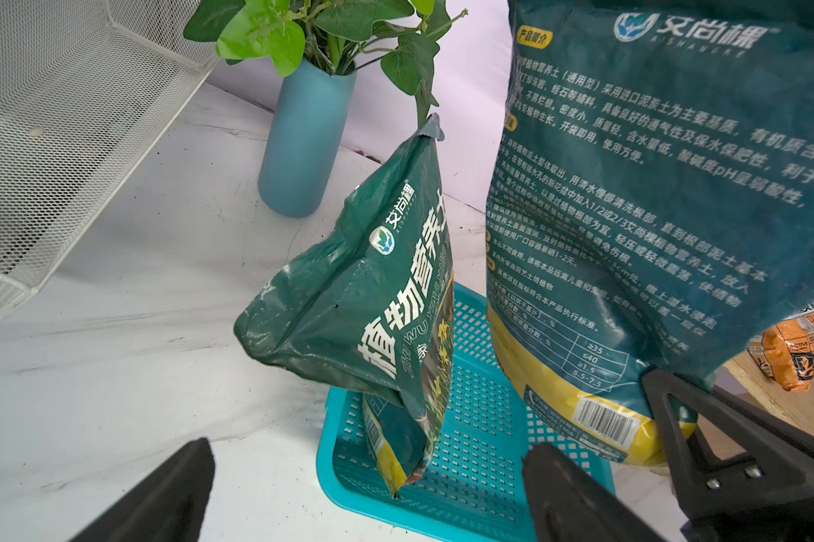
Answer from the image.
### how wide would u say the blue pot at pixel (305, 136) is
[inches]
Roughly 3.3 in.

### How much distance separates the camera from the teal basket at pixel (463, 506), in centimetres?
Roughly 37.7 cm.

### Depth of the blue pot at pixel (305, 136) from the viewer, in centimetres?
Roughly 38.6 cm.

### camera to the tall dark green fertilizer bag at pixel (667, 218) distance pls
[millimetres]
Roughly 173 mm.

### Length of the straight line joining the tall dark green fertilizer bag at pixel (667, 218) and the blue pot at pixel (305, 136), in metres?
Roughly 0.344 m.

